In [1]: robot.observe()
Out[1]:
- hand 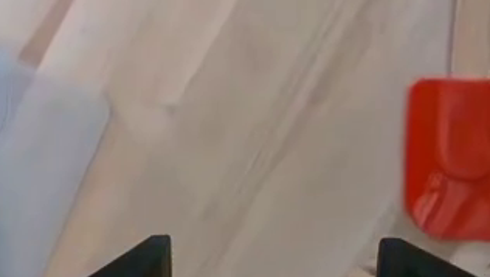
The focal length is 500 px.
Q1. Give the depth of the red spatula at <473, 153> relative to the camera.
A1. 27.0 cm.

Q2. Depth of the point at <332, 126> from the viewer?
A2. 28.9 cm.

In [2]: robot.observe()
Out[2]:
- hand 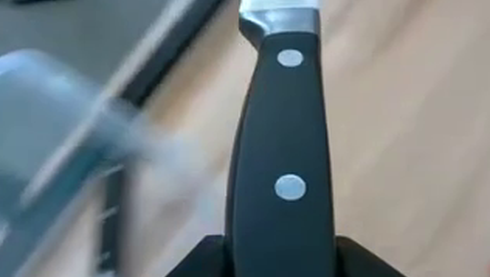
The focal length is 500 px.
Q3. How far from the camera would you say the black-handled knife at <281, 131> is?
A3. 10.6 cm.

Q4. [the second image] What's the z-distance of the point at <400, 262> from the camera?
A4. 35.3 cm.

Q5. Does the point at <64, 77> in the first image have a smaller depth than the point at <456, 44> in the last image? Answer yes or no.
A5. Yes.

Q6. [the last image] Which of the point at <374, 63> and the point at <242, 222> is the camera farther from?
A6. The point at <374, 63>.

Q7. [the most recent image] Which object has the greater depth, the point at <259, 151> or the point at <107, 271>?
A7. The point at <107, 271>.

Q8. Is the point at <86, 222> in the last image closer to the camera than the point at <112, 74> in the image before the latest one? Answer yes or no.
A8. No.

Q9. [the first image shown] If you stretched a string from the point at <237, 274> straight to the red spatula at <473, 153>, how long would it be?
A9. 14.8 cm.

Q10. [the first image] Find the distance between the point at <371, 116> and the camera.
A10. 28.5 cm.

